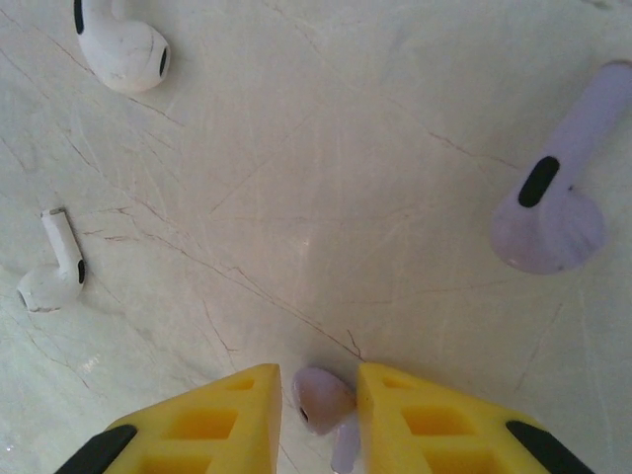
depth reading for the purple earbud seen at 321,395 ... 9.4 centimetres.
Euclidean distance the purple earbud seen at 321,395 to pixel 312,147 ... 5.8 centimetres.
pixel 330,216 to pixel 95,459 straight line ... 5.9 centimetres.
